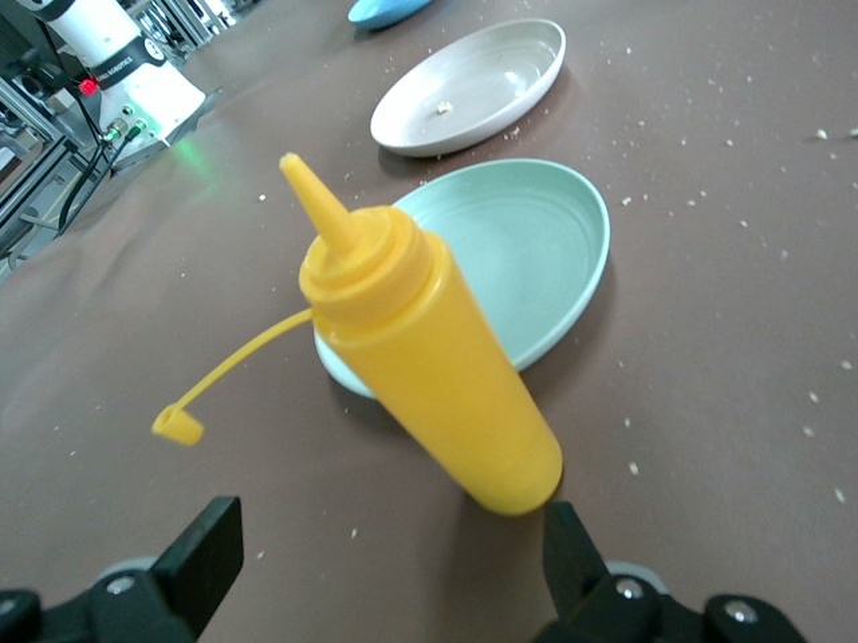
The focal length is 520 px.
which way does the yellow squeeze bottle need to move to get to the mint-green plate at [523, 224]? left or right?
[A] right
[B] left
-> A
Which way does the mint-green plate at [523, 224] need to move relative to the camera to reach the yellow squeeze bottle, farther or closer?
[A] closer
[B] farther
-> A
